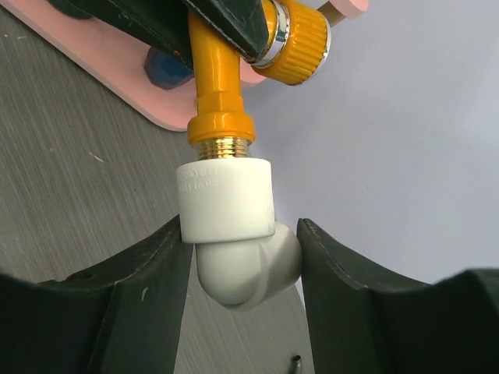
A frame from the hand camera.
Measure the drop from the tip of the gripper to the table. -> ~32.8 centimeters.
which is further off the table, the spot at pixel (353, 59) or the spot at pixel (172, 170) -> The spot at pixel (353, 59).
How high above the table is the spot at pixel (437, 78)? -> ~38.1 centimeters.
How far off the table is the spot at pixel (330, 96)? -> ~21.0 centimeters.
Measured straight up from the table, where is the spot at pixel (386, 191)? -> ~24.6 centimeters.
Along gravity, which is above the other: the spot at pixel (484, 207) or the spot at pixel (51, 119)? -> The spot at pixel (484, 207).
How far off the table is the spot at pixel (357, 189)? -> ~19.5 centimeters.
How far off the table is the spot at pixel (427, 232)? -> ~28.6 centimeters.
